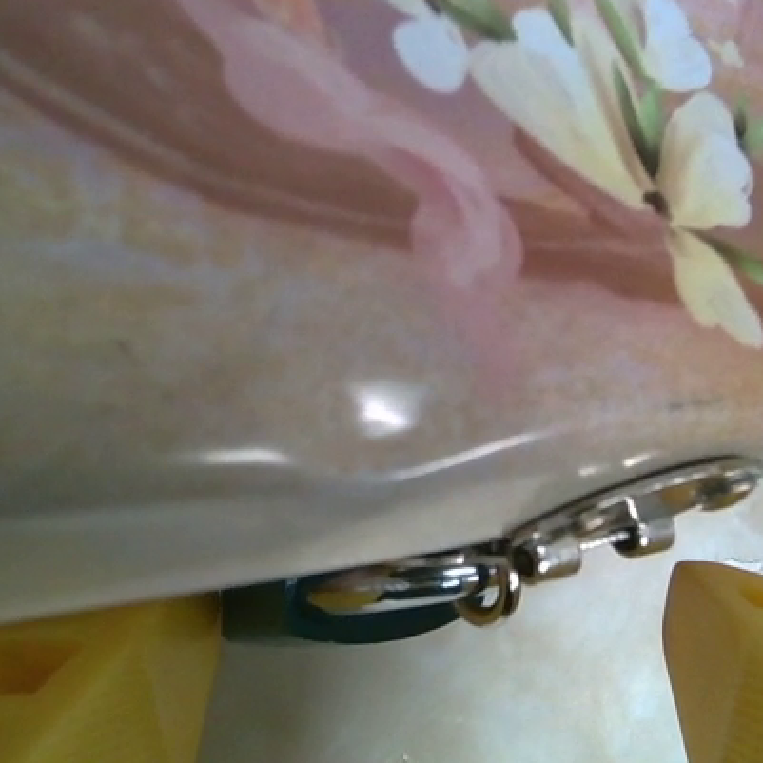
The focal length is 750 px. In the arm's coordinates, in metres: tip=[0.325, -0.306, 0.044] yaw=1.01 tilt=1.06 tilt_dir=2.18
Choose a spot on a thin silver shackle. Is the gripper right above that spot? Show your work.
Thin silver shackle: at (421, 577)
Where the gripper would land: (442, 597)
Gap right in the picture ≈ -0.009 m
Gap up in the picture ≈ 0.001 m
Picture right, in the arm's axes = (cos(yaw), sin(yaw)) = (cos(1.01), sin(1.01)) = (0.532, 0.847)
Picture up, in the arm's axes = (-sin(yaw), cos(yaw)) = (-0.847, 0.532)
Move = gap right × picture right + gap up × picture up = -0.009 × (0.532, 0.847) + 0.001 × (-0.847, 0.532) = (-0.006, -0.007) m
Target = tip + move = (0.325, -0.306) + (-0.006, -0.007) = (0.319, -0.313) m
Length of the move = √((-0.006)² + (-0.007)²) = 0.009 m
Lined up (within 0.02 m)? 0.009 < 0.02, so yes
